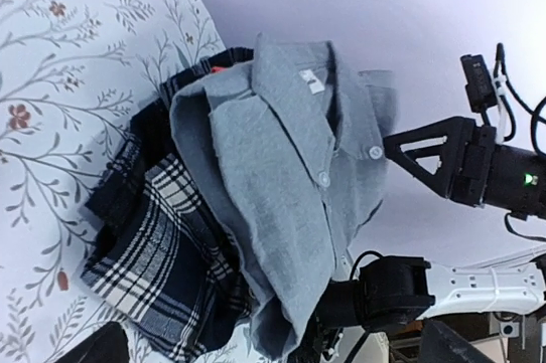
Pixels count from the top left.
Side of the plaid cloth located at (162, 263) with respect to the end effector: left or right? Left, judging by the image.
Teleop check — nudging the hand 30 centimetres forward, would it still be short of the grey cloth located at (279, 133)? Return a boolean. false
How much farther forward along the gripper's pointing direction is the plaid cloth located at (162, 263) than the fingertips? 3.2 inches forward.
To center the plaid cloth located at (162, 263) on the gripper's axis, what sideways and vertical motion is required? It's 2.5 inches left and 1.6 inches down in the gripper's frame.
